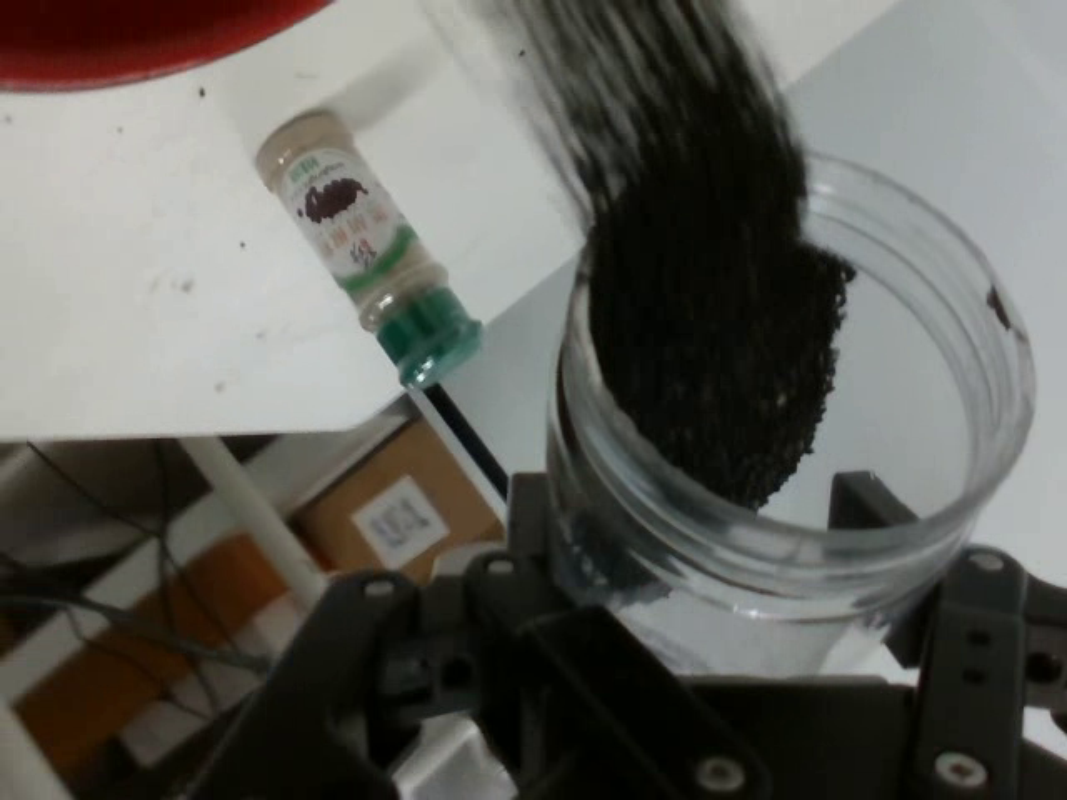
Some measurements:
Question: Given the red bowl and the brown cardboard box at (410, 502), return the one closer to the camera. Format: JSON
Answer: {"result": "red bowl"}

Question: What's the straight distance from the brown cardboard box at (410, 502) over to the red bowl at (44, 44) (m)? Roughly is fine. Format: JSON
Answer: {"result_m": 1.22}

